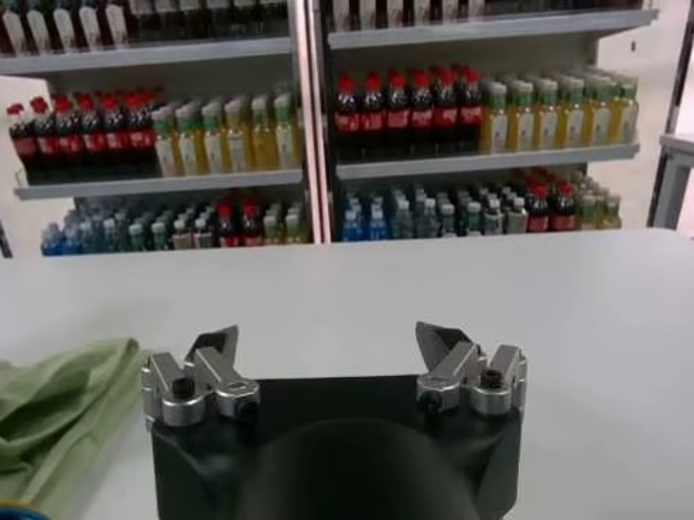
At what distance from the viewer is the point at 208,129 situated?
4.476 feet

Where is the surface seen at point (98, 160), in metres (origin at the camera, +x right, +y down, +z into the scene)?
(-0.754, -0.302, 1.383)

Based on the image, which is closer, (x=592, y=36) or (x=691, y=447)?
(x=691, y=447)

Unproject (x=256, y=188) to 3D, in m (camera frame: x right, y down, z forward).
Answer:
(-0.314, -0.247, 1.603)

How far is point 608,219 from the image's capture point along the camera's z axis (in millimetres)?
1416

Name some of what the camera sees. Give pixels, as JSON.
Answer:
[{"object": "shirt", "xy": [2, 423]}]

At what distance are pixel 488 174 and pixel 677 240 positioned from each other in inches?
44.25

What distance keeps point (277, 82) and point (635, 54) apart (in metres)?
1.118

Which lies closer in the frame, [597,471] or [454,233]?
[597,471]

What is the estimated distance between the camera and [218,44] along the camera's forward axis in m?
1.261

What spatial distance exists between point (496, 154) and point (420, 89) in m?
0.292

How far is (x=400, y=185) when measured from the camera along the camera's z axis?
5.390 feet

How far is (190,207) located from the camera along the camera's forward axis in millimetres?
1621

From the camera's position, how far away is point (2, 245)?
1380 millimetres

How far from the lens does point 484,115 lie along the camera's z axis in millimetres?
1360

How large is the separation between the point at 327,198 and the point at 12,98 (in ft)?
5.344

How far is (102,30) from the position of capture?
1277 mm
